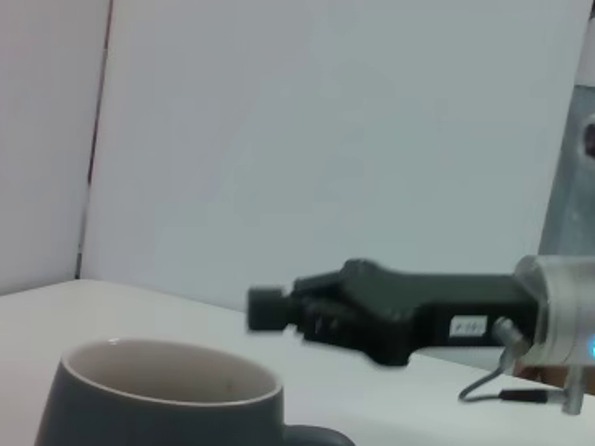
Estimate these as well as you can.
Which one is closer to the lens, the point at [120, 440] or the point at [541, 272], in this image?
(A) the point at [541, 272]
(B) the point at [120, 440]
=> B
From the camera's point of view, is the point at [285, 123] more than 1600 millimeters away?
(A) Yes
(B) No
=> B
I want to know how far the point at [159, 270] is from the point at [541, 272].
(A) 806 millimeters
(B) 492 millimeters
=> B
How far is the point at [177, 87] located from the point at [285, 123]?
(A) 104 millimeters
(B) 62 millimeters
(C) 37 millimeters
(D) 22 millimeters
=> A
